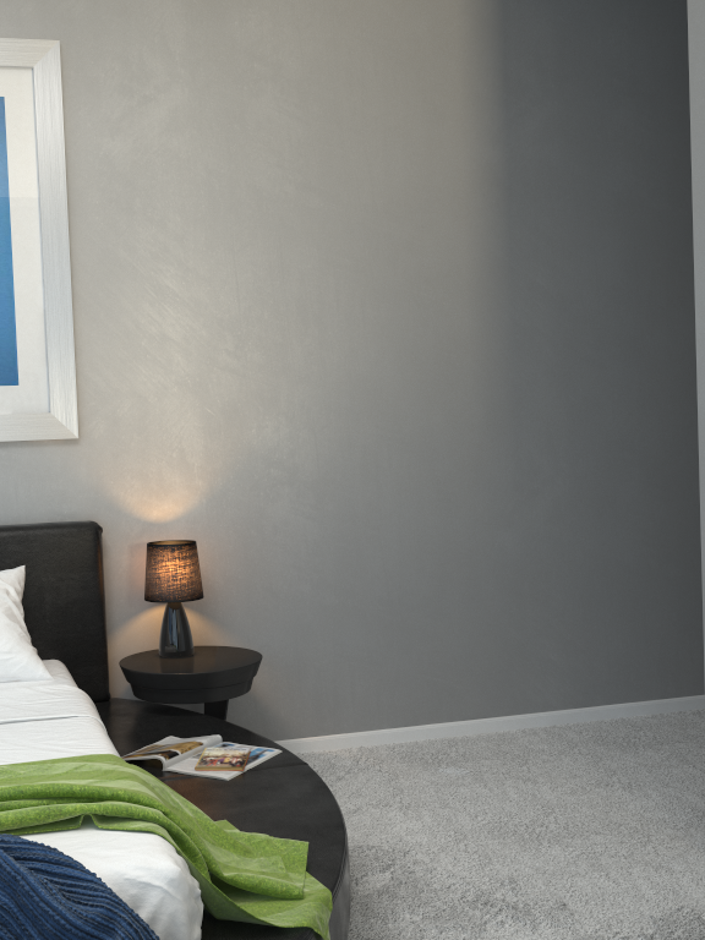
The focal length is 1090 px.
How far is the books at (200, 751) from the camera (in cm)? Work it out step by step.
Edge pixels: (124, 758), (281, 750)
Actual size ≈ 45.0 cm
Size in pixels = √((281 - 124)² + (758 - 750)²) = 157 px
Distance = focal length × actual size / size in pixels = 1090 × 45.0 / 157 = 312.4 cm
